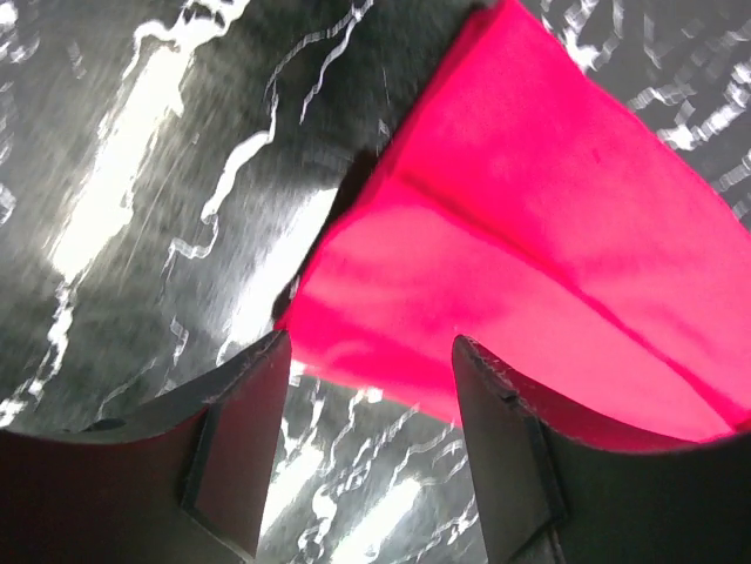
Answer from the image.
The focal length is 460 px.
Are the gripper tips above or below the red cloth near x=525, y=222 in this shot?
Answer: below
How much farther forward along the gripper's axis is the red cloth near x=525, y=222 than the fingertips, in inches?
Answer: 4.0 inches
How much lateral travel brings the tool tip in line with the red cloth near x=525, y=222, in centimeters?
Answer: right 7.9 centimeters
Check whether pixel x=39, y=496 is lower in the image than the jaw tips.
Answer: yes
